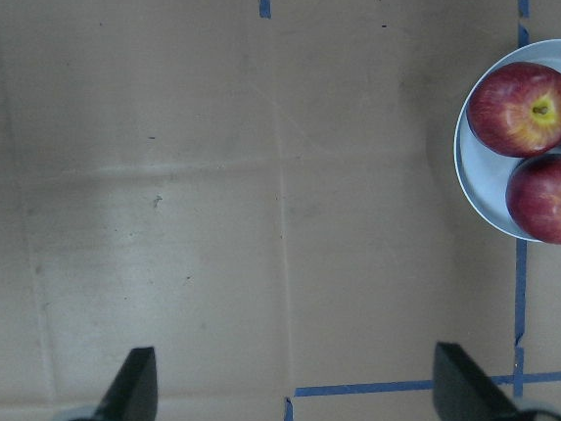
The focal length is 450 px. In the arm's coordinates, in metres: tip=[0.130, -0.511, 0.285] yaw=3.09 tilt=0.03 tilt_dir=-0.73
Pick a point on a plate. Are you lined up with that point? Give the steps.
Plate: at (484, 171)
Where the gripper would land: (278, 229)
Offset right in the picture: about 0.194 m
Offset up in the picture: about 0.054 m
Picture right, in the arm's axes = (cos(yaw), sin(yaw)) = (cos(3.09), sin(3.09)) = (-0.999, 0.052)
Picture up, in the arm's axes = (-sin(yaw), cos(yaw)) = (-0.052, -0.999)
Move = offset right * picture right + offset up * picture up = 0.194 * (-0.999, 0.052) + 0.054 * (-0.052, -0.999) = (-0.197, -0.044) m
Target = tip + move = (0.130, -0.511) + (-0.197, -0.044) = (-0.067, -0.555) m
Distance to move = sqrt((-0.197)^2 + (-0.044)^2) = 0.202 m
Lined up (within 0.02 m)? 0.202 >= 0.02, so no
